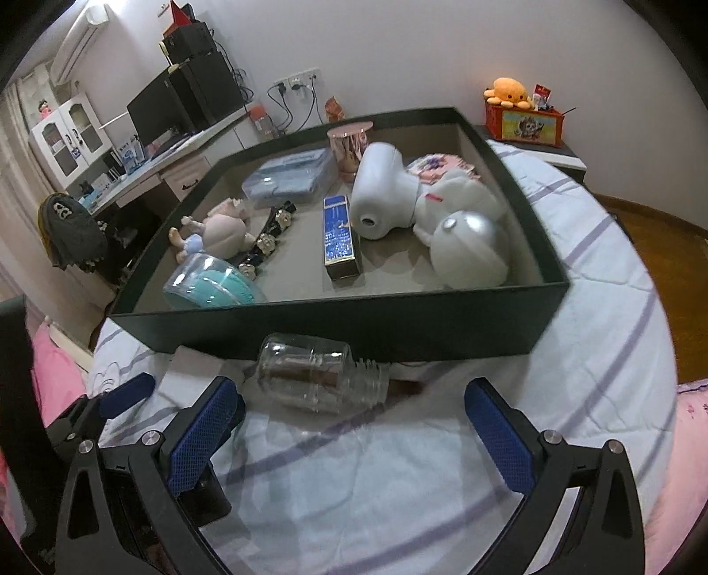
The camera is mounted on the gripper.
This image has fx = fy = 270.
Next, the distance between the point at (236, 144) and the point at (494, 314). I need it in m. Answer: 1.307 meters
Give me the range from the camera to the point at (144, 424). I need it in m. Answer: 0.146 meters
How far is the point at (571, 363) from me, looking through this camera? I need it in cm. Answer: 10.3 centimeters
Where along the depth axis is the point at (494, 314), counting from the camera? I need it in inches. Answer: 3.6 inches
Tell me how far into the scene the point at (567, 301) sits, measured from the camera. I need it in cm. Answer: 12.2 centimeters
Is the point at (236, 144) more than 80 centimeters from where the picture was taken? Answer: yes
